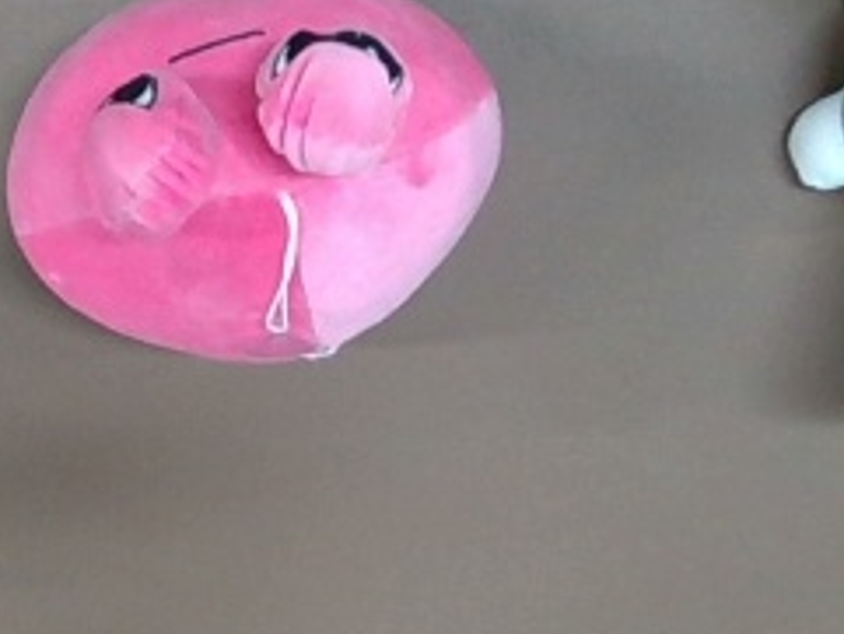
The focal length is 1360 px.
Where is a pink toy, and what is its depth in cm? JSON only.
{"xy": [253, 155], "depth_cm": 44.8}
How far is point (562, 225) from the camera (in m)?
0.60
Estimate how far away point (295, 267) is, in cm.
47.2
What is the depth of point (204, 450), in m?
0.63
